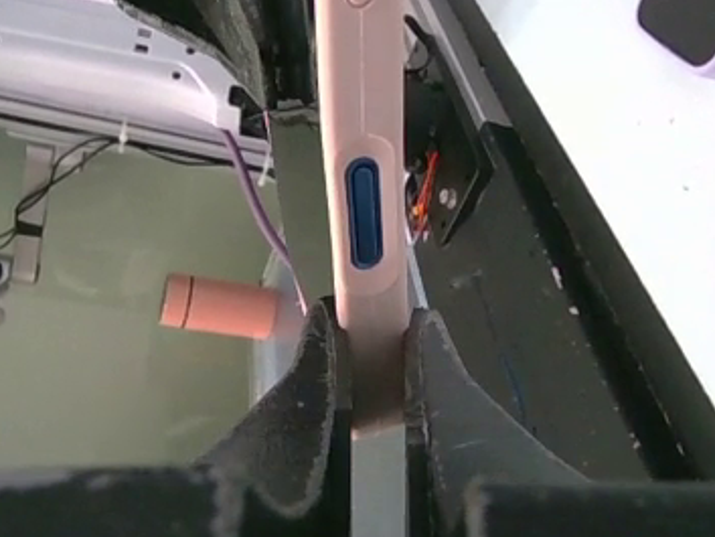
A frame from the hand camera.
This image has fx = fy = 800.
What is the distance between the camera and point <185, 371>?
I'd estimate 1.07 meters.
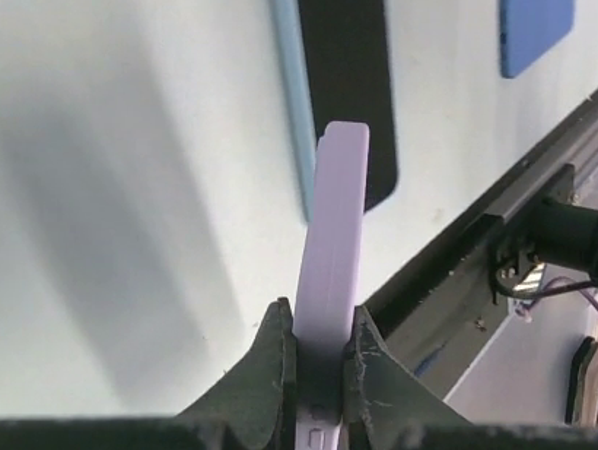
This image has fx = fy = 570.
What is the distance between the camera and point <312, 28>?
I'd estimate 0.27 meters.
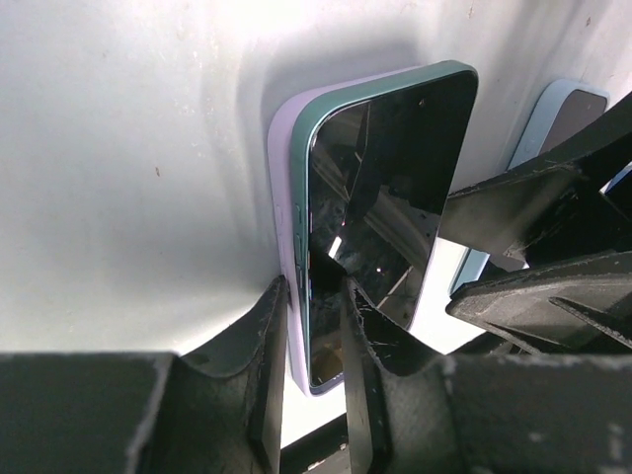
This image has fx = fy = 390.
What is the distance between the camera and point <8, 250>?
I'd estimate 0.09 meters.
